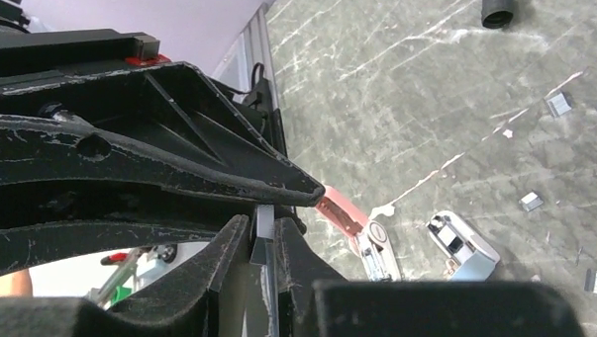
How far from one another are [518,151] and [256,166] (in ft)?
0.817

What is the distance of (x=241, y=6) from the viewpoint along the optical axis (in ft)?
2.655

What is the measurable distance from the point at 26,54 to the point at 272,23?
67.0 centimetres

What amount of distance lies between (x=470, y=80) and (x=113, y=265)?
35.59 inches

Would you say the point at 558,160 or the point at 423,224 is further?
the point at 423,224

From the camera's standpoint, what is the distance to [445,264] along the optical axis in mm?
347

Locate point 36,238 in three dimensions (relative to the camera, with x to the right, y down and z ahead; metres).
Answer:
(-0.085, 0.023, 0.134)

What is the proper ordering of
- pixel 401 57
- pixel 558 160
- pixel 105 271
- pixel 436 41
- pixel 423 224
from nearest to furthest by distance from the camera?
pixel 558 160, pixel 423 224, pixel 436 41, pixel 401 57, pixel 105 271

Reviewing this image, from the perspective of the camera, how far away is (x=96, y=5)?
0.758 m

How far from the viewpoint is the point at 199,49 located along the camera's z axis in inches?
34.33

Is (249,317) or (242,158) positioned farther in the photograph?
(249,317)

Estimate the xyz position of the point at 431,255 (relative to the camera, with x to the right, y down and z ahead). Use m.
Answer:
(0.110, 0.072, 0.362)

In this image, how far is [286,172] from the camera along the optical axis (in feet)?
0.521

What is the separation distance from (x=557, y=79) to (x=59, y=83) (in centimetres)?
32.8

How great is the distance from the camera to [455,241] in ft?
1.074

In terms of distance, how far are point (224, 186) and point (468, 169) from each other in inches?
10.55

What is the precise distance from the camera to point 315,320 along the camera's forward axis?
33 millimetres

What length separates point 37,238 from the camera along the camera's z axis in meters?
0.134

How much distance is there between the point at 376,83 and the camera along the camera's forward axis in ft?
1.585

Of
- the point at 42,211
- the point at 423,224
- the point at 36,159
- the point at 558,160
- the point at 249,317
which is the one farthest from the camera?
the point at 249,317

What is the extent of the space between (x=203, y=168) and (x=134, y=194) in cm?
3.2

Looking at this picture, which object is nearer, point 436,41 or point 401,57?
point 436,41

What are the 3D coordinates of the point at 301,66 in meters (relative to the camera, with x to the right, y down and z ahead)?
(0.004, -0.149, 0.631)
